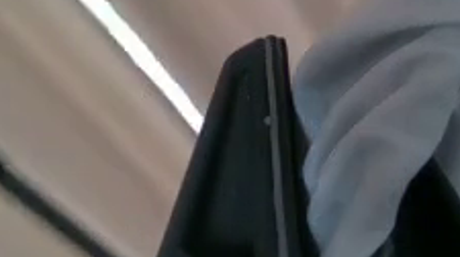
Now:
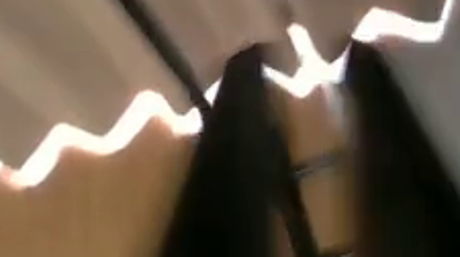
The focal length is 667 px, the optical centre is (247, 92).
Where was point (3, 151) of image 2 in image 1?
out of view
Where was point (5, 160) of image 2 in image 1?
out of view
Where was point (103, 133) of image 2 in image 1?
out of view
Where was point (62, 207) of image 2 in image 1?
out of view
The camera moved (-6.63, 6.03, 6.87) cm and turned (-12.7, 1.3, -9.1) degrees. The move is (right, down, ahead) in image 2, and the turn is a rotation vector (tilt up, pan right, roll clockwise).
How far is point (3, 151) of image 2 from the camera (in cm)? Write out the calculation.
Match in image 1: out of view, so can't triangulate
Depth ≈ 118.0 cm
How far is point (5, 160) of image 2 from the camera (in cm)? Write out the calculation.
Match in image 1: out of view, so can't triangulate
Depth ≈ 120.1 cm
